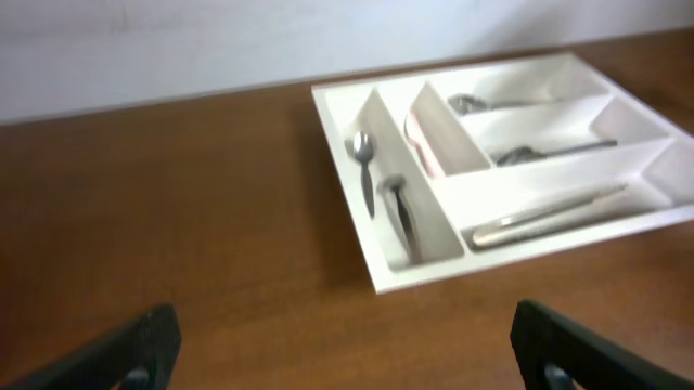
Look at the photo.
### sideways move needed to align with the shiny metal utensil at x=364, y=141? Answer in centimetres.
2.3 right

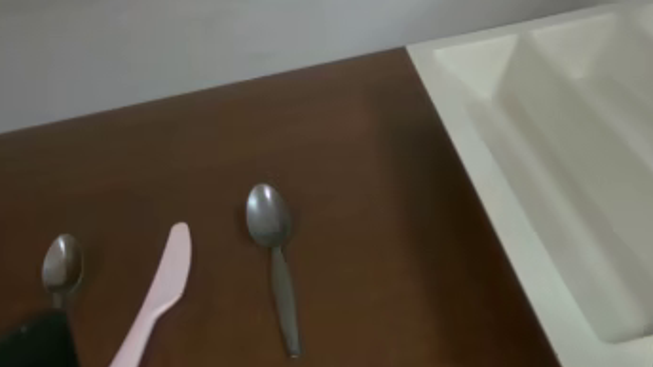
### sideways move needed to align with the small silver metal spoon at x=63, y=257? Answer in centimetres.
20.1 left

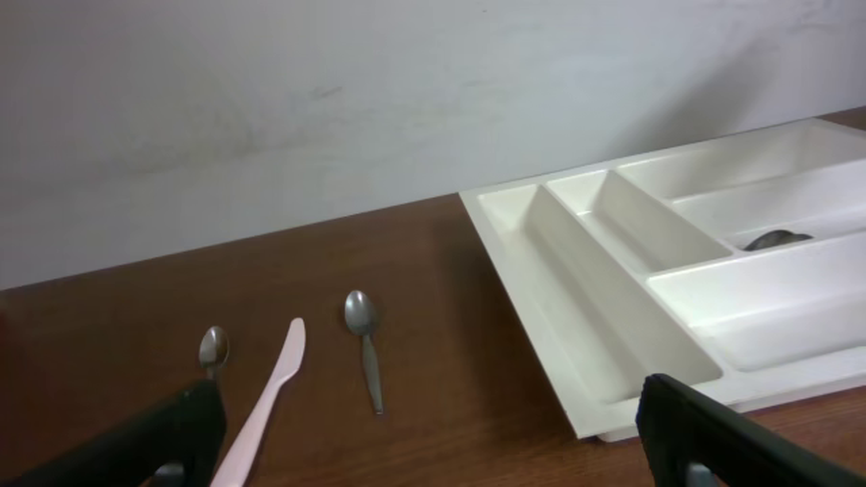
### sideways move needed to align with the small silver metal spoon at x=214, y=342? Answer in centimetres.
20.1 left

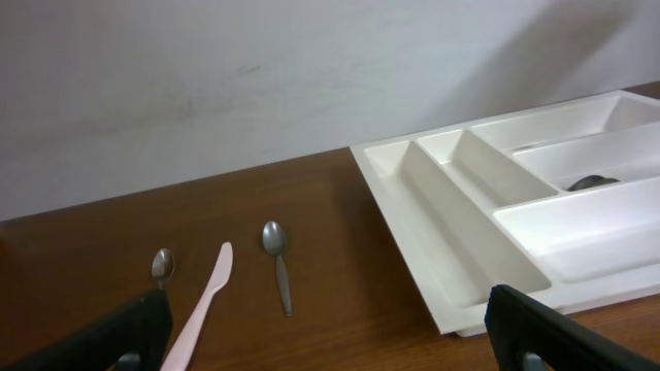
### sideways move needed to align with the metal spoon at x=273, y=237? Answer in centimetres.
6.8 left

